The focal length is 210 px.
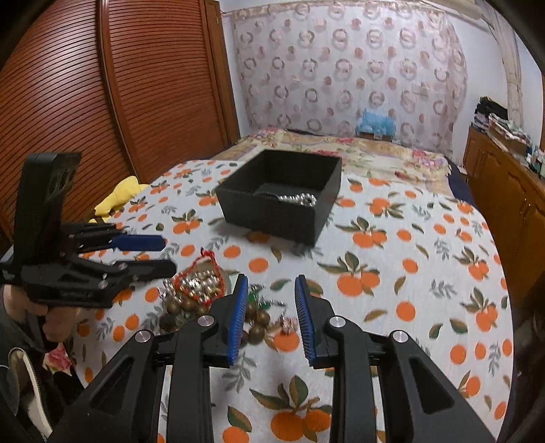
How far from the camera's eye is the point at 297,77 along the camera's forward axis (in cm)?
164.8

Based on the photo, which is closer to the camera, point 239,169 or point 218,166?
point 239,169

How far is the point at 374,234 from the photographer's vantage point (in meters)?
0.235

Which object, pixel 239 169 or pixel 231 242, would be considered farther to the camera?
pixel 239 169

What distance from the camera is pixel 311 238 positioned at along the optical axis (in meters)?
0.227

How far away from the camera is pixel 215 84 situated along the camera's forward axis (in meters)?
1.082

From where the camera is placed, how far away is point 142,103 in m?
0.715

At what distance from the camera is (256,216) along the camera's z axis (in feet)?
0.807

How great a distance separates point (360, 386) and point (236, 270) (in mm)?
191

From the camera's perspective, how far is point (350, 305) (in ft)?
0.577

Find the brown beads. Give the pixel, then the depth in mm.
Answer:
[261,320], 166 mm

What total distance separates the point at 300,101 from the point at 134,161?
1695mm

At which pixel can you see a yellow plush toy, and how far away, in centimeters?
(119, 198), 57.7 centimeters

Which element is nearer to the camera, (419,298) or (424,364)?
(424,364)

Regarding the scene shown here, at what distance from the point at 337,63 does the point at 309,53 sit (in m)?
0.282

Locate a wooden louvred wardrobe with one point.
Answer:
(102, 102)

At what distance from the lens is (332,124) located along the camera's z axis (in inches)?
72.53

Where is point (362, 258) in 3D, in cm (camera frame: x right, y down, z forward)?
(10.0, 3.1, 21.3)

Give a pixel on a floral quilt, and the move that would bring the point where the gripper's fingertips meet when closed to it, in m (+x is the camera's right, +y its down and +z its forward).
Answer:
[358, 147], offset (0.541, -0.556, 1.033)

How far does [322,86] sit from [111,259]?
210.2 centimetres

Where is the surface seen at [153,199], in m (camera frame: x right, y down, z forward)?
(-0.242, -0.064, 0.379)
